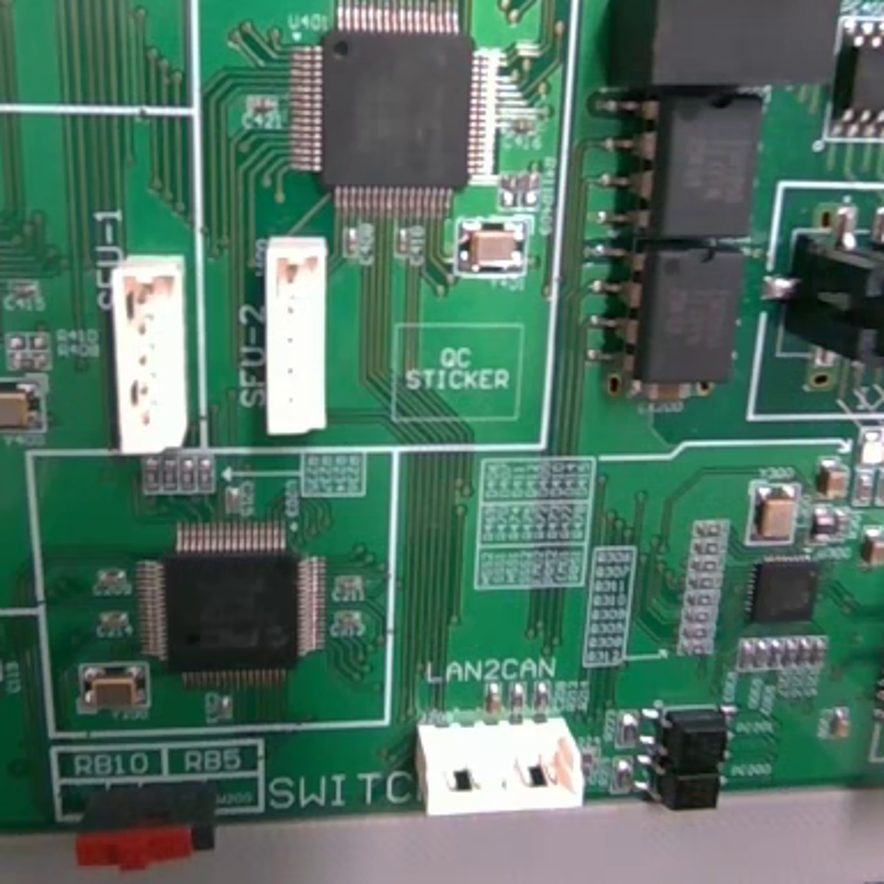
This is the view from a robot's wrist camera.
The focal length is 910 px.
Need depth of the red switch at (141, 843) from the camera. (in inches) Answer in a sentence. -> From the lens, the red switch at (141, 843) is about 2.6 in away.
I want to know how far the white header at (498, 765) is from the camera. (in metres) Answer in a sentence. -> In camera coordinates, the white header at (498, 765) has a depth of 0.071 m.
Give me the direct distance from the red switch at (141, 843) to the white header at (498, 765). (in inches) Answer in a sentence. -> In the real scene, the red switch at (141, 843) and the white header at (498, 765) are separated by 1.1 in, point to point.
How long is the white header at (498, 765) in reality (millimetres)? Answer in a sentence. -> The true length of the white header at (498, 765), not its pixel size, is 13 mm.
